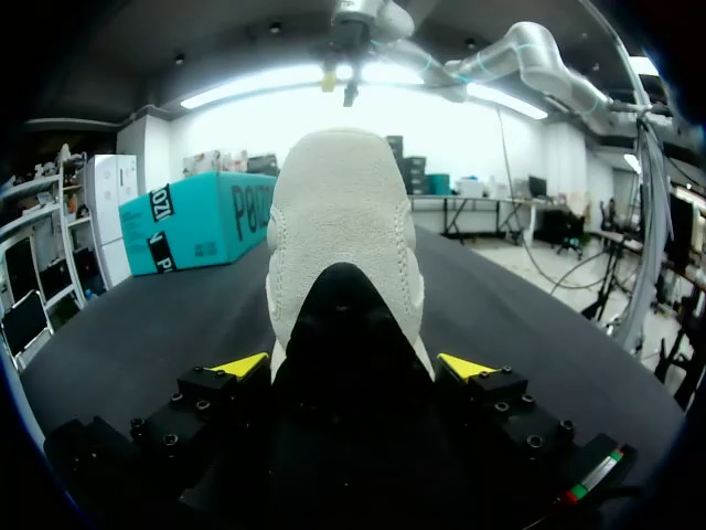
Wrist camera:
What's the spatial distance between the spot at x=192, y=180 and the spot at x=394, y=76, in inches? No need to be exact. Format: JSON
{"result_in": 131}
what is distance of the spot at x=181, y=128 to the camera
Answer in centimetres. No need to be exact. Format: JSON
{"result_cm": 237}
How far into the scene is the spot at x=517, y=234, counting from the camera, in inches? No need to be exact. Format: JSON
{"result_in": 123}
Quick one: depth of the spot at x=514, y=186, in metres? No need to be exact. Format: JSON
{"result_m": 3.07}
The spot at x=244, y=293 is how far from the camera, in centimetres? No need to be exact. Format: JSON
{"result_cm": 24}
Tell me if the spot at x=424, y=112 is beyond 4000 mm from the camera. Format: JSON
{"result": false}
